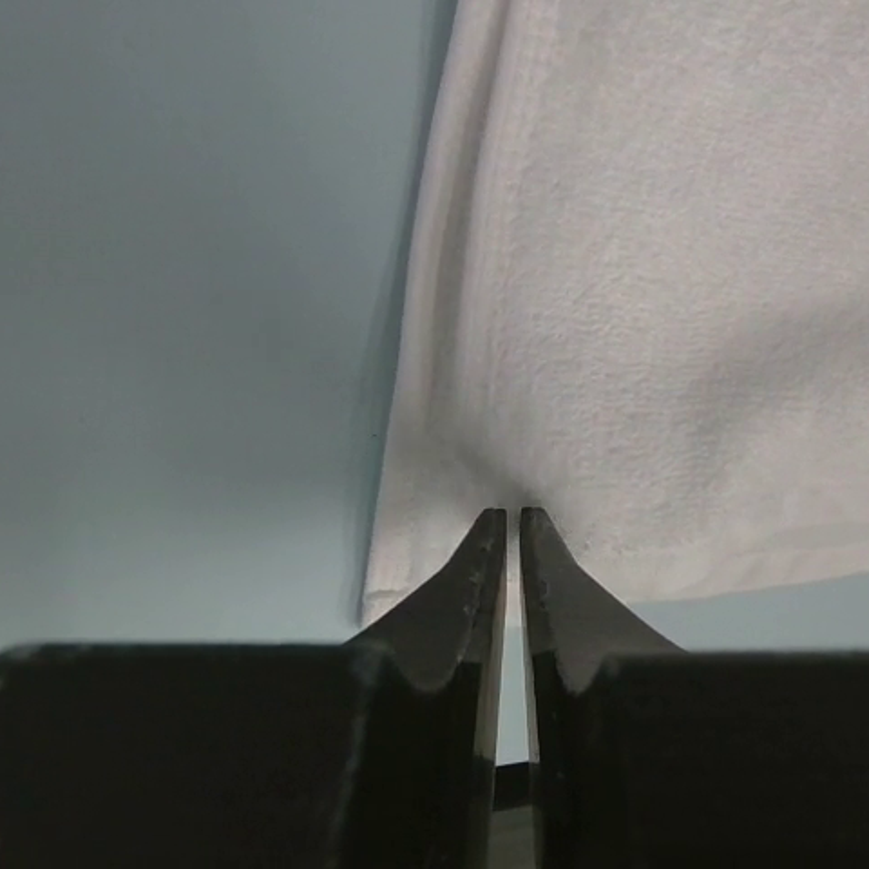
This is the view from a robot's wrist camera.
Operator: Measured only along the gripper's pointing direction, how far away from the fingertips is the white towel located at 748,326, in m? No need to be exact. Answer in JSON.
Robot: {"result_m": 0.05}
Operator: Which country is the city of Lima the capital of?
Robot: Peru
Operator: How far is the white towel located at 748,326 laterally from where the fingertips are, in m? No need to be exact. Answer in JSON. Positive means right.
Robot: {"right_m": 0.06}
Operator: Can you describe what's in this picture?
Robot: A dark two-fingered gripper is at the corner of a pale cloth lying on a plain grey-blue surface.
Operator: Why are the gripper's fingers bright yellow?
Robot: They aren't yellow; they're black.
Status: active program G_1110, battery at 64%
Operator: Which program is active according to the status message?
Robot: G_1110
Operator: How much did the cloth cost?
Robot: I can't tell its price from a photo.
